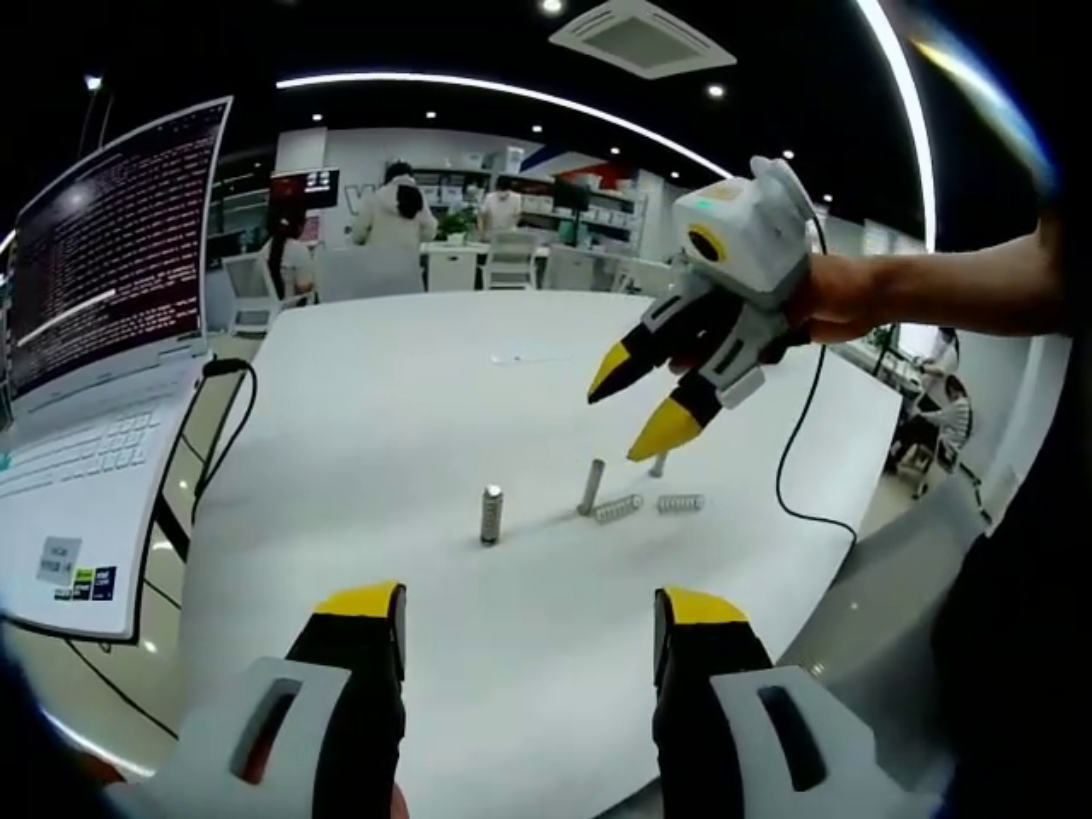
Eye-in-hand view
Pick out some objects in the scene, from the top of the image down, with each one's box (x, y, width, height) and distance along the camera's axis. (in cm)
- computer monitor: [270, 167, 70, 43], 220.6 cm
- computer monitor: [553, 179, 37, 34], 379.2 cm
- green potted plant: [437, 208, 37, 36], 327.6 cm
- white office chair: [483, 230, 56, 60], 298.4 cm
- white office chair: [544, 244, 51, 48], 312.8 cm
- white office chair: [316, 246, 107, 56], 105.8 cm
- white office chair: [428, 251, 50, 41], 279.6 cm
- metal spring: [479, 485, 24, 61], 26.2 cm
- metal spring: [592, 495, 51, 29], 33.8 cm
- metal spring: [657, 495, 48, 19], 34.8 cm

